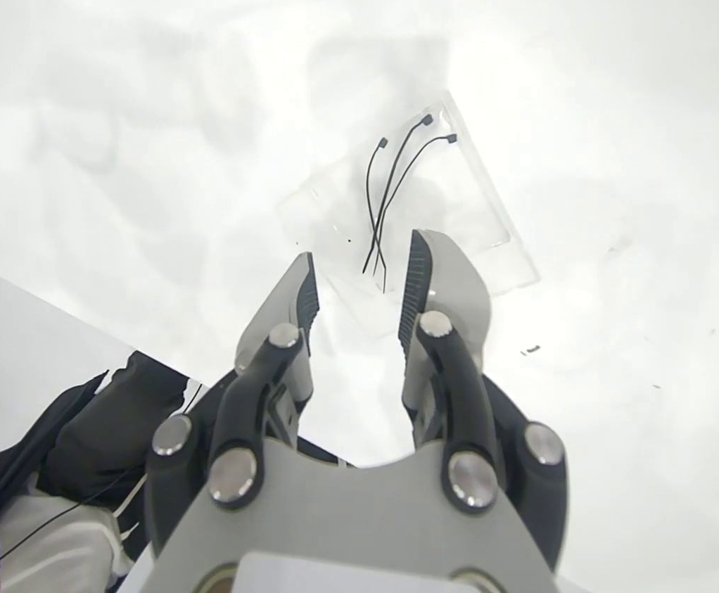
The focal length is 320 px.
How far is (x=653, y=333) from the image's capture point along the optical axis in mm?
188

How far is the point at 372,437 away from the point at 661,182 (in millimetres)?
266

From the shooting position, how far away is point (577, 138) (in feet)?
0.464

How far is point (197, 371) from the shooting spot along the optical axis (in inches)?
11.67

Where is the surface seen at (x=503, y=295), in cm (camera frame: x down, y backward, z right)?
(-0.3, -19.4, 8.8)

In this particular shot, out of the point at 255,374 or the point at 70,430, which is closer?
the point at 255,374

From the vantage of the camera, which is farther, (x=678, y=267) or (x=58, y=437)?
(x=58, y=437)

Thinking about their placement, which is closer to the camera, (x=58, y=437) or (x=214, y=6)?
(x=214, y=6)

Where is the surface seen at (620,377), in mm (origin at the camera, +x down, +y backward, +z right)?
(49, -209, 165)

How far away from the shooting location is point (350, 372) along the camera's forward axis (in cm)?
25.7

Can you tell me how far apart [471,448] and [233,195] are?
0.614ft

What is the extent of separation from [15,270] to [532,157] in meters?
0.411

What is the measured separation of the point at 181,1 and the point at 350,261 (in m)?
0.164

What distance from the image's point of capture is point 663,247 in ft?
0.530

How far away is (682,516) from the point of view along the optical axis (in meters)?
0.266

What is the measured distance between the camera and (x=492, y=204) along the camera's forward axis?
0.541 feet

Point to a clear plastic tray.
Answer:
(501,237)

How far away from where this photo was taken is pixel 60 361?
60.67 inches
